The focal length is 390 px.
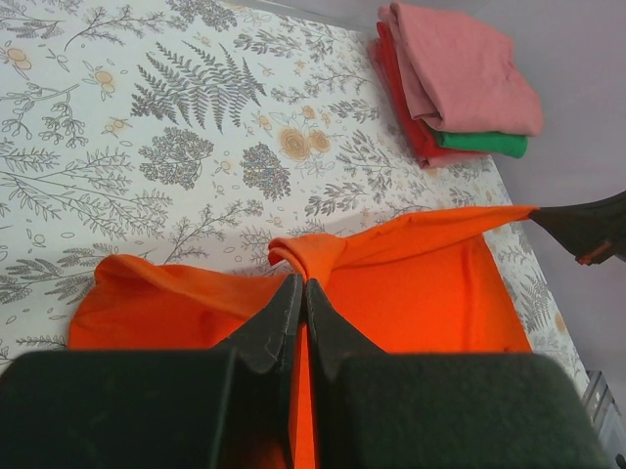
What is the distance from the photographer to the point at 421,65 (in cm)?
50.6

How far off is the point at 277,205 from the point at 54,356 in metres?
0.353

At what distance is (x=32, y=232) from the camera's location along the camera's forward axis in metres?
0.250

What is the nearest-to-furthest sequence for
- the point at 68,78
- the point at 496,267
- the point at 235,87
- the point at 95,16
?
the point at 68,78, the point at 95,16, the point at 235,87, the point at 496,267

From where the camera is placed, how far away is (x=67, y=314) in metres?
0.248

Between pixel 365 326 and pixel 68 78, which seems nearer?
pixel 68 78

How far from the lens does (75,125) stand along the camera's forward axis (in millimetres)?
288

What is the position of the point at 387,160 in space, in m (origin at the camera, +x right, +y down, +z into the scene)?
(0.113, -0.106, 0.527)

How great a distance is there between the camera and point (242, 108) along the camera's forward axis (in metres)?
0.395

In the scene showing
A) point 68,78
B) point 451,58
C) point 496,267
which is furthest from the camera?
point 496,267

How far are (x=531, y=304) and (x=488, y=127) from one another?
328 millimetres

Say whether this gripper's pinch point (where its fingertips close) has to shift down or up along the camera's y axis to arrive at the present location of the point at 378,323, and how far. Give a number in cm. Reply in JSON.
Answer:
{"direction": "down", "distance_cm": 7.7}

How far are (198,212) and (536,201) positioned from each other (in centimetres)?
69.1

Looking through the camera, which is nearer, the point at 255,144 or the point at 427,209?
the point at 255,144

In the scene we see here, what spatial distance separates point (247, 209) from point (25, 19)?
225mm

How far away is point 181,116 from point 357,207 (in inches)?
8.63

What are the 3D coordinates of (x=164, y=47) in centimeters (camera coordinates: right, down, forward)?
(-13.3, -18.1, 36.0)

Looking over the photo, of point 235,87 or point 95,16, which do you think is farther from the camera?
point 235,87

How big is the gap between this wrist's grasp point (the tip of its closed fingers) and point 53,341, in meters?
0.187

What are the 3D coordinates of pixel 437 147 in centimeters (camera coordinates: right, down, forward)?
(18.6, -12.8, 53.7)

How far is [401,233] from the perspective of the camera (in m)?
0.464

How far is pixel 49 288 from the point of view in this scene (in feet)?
0.808

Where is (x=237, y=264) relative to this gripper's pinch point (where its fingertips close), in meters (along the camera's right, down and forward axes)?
(-0.058, 0.005, 0.187)

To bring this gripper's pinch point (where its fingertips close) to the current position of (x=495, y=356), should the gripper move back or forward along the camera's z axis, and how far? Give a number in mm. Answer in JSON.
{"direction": "back", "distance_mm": 116}

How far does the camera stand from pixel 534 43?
0.695 metres

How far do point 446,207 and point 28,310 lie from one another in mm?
531

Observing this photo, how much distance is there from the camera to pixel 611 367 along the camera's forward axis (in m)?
0.729
